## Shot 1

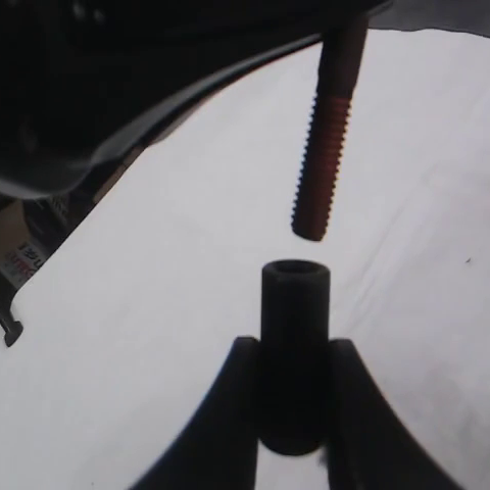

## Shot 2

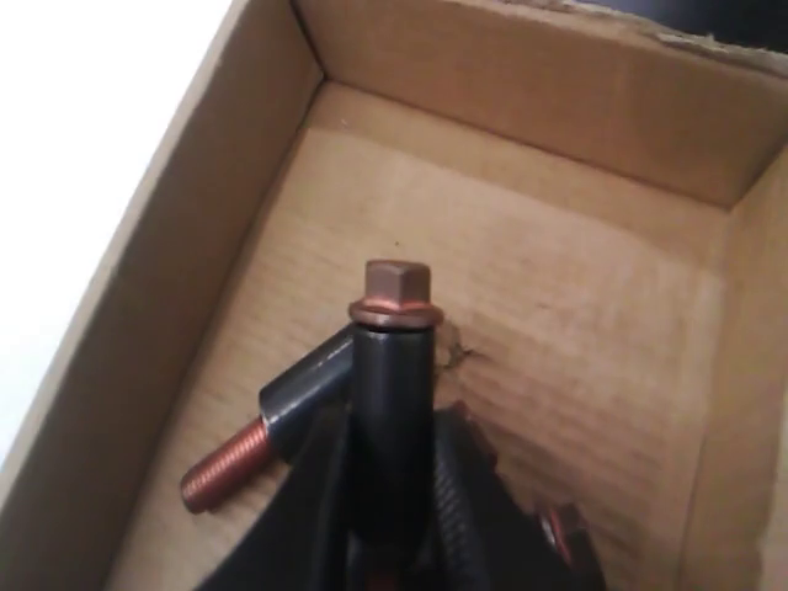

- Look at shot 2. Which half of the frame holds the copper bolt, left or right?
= left
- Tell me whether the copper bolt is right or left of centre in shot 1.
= right
